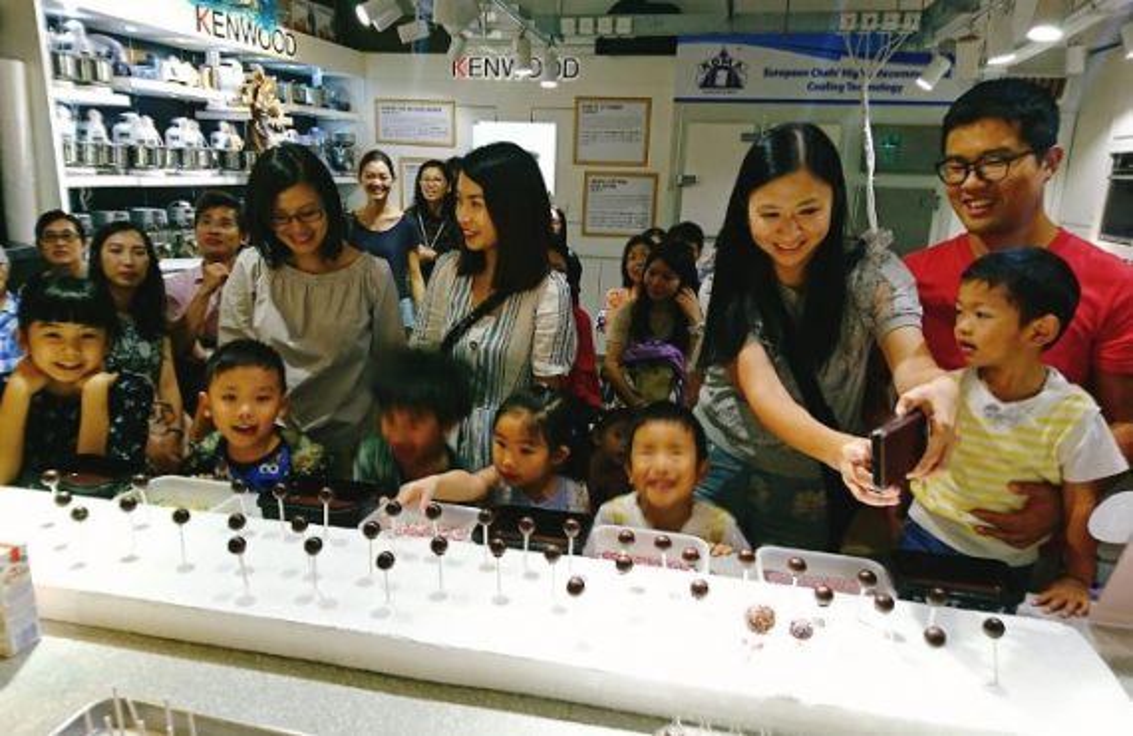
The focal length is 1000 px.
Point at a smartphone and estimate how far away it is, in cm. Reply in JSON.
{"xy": [897, 448], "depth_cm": 138.4}
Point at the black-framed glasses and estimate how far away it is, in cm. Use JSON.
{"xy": [978, 166], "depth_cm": 154.3}
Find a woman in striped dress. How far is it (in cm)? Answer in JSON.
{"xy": [497, 291], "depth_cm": 196.9}
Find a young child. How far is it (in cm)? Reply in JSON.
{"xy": [1016, 424], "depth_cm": 153.6}
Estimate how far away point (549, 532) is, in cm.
164.8
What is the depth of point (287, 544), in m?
1.662
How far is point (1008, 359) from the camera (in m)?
1.516
